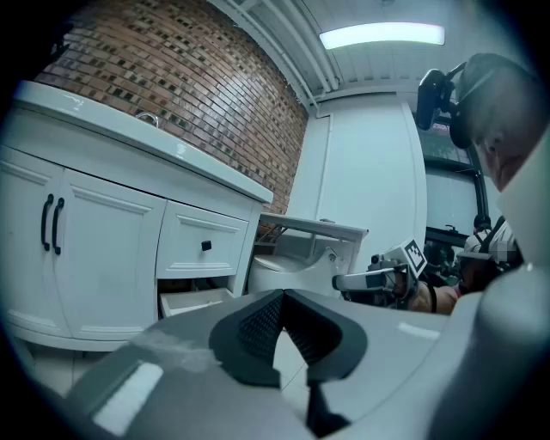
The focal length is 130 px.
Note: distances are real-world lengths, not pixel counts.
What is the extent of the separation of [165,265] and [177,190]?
21.2 cm

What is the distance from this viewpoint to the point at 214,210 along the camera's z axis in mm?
390

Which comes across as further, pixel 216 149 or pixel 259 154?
pixel 259 154

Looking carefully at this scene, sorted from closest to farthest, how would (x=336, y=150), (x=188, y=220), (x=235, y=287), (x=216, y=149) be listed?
(x=188, y=220) → (x=235, y=287) → (x=216, y=149) → (x=336, y=150)

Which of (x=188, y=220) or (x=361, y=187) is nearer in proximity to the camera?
(x=188, y=220)

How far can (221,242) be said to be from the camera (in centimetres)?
42.7

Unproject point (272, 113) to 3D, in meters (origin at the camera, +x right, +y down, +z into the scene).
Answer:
(-0.046, -1.098, 1.087)

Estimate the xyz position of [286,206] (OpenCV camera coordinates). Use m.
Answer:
(0.104, -0.168, 1.462)

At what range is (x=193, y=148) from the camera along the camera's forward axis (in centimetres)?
27.7

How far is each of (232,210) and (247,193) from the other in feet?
0.276

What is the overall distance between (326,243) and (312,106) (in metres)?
2.105

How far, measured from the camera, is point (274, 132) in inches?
45.32

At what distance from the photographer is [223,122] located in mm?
754

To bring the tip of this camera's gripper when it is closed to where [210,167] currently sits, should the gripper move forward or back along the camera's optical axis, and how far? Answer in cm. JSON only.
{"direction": "forward", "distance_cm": 21.6}

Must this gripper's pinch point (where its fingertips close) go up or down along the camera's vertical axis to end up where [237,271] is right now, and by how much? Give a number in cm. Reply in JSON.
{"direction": "down", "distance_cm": 14.8}

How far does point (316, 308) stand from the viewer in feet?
0.231

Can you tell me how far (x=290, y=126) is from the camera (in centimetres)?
133.2

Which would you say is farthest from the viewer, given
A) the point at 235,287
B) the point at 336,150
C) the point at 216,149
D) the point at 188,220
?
the point at 336,150

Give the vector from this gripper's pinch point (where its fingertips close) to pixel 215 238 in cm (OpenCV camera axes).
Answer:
(-21.6, 0.4, 29.8)

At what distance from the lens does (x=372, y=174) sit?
1048 millimetres

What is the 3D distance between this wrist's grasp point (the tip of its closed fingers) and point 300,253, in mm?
1177

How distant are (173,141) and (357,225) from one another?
4.209 feet

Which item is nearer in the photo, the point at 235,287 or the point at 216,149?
the point at 235,287

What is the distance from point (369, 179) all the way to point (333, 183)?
357mm

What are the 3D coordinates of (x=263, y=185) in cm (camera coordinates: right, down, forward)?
(-12.7, -32.9, 114.4)

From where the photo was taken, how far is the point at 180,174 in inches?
11.56

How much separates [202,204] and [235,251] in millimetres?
215
